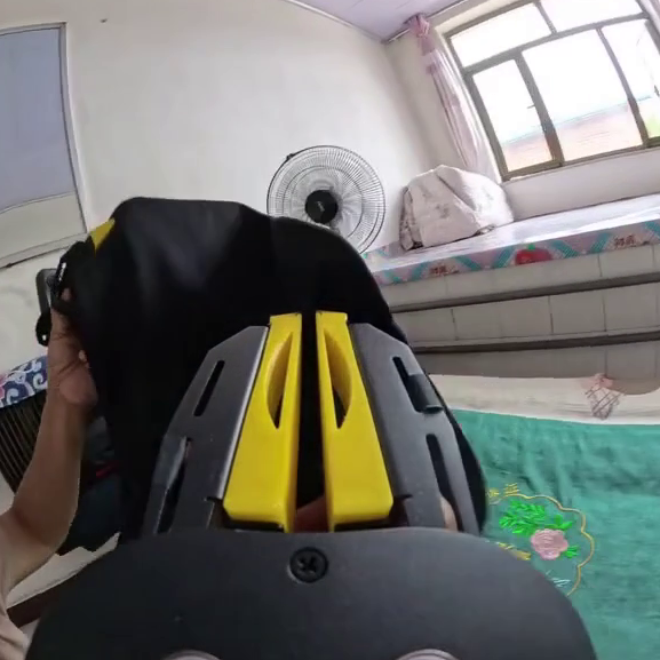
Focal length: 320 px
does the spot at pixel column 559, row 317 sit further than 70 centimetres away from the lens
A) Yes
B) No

A)

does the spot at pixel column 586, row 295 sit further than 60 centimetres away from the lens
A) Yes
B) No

A)

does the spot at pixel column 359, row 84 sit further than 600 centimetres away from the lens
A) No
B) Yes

A)

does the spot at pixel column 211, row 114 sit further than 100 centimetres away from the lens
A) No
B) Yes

B)

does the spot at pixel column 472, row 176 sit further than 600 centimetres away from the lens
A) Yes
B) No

B)

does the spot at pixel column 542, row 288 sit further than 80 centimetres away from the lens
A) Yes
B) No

A)

